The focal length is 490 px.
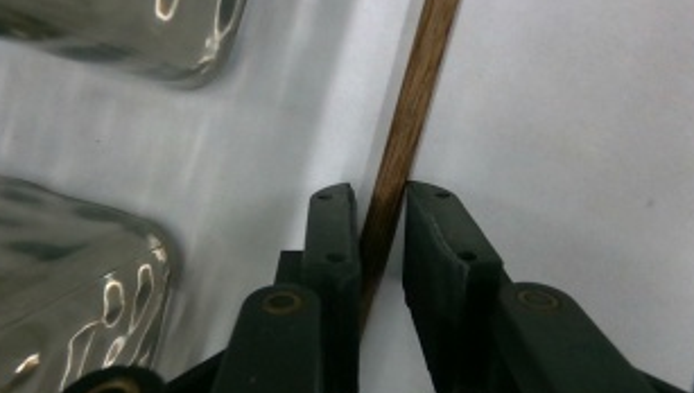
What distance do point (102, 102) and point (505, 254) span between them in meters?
0.097

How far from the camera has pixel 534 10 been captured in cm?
10.5

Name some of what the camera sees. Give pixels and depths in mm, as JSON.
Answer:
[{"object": "chopstick", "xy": [414, 109], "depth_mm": 108}]

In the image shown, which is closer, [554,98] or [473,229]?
[473,229]

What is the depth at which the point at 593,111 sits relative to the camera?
4.20 inches

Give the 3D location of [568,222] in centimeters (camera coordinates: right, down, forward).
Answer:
(4.9, 0.6, 11.0)

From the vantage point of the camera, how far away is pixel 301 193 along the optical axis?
0.111 meters

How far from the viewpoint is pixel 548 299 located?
67mm

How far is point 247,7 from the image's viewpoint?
0.106 m

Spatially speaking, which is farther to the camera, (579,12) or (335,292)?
(579,12)

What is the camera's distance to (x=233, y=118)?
109mm

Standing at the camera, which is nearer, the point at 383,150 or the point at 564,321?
the point at 564,321

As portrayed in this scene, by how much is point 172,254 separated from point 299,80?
0.049 m

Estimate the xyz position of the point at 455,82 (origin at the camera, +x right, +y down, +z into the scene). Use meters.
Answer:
(0.024, -0.025, 0.107)

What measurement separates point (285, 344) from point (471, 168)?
67mm

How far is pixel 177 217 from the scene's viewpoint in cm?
11.2

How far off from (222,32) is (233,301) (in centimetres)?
6.0

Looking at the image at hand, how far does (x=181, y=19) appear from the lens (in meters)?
0.081
